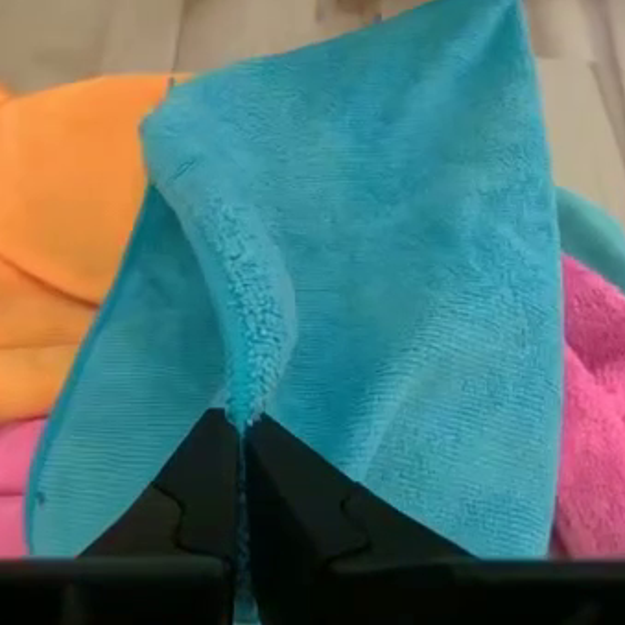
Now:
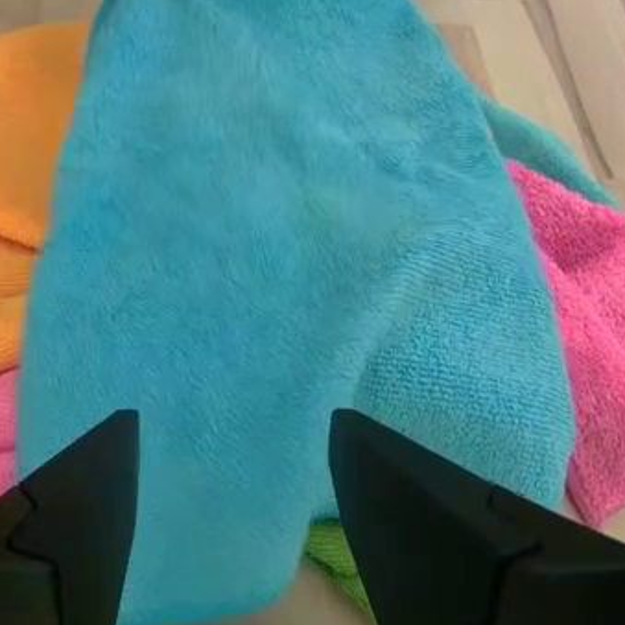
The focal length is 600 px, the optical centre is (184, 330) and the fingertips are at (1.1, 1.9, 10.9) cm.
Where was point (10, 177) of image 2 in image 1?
[59, 228]
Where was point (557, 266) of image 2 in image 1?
[582, 361]
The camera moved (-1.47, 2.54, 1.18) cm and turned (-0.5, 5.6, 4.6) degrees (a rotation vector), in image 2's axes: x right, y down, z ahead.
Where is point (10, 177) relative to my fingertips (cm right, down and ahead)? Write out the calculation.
Match in image 1: (59, 228)
Lens distortion: small
With the camera's turn undone = (59, 228) rotated by (0.5, -5.6, -4.6) degrees = (-12, 233)
Parallax in y = 233 - 177 = 56 px
Pixels from centre = 233 - 330 = -97 px
Depth = (focal length * move down - pixels from centre * move ahead) / parallax = (600 * 2.54 - (-97) * 1.18) / 56 = (1524 - (-114.46)) / 56 = 1638.46 / 56 = 29.3 cm
Right of the camera = (x - centre x) * depth / focal length = (10 - 184) * 29.3 / 600 = -8.5 cm
Down from the camera = (y - centre y) * depth / focal length = (177 - 330) * 29.3 / 600 = -7.5 cm
From the fingertips = (right, down, depth) - fingertips = (-8.5, -7.5, 29.3) - (1.1, 1.9, 10.9) = (-9.6, -9.4, 18.4) cm
Between the fingers? no
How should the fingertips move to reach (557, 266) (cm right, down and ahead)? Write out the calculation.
Match in image 1: (582, 361)
Lens distortion: small
With the camera's turn undone = (582, 361) rotated by (0.5, -5.6, -4.6) degrees = (503, 326)
Parallax in y = 326 - 266 = 60 px
Pixels from centre = 326 - 330 = -4 px
Depth = (focal length * move down - pixels from centre * move ahead) / parallax = (600 * 2.54 - (-4) * 1.18) / 60 = (1524 - (-4.72)) / 60 = 1528.72 / 60 = 25.5 cm
Right of the camera ~ 16.0 cm
Down from the camera ~ -2.7 cm
From the fingertips = (right, down, depth) - fingertips = (16.0, -2.7, 25.5) - (1.1, 1.9, 10.9) = (14.9, -4.6, 14.6) cm
Between the fingers? no
